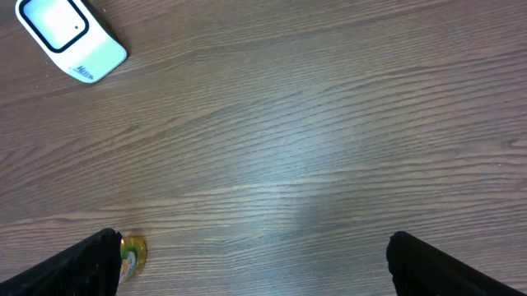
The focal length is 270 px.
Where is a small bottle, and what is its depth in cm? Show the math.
Position in the image: (132, 242)
Edge pixels: (132, 276), (134, 236)
Size in pixels = √((134 - 132)² + (276 - 236)²) = 40 px
Actual size ≈ 5.4 cm
Distance = focal length · actual size / size in pixels = 270 · 5.4 / 40 = 36.5 cm
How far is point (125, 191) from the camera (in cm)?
41.2
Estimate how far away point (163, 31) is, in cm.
43.7
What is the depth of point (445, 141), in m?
0.346
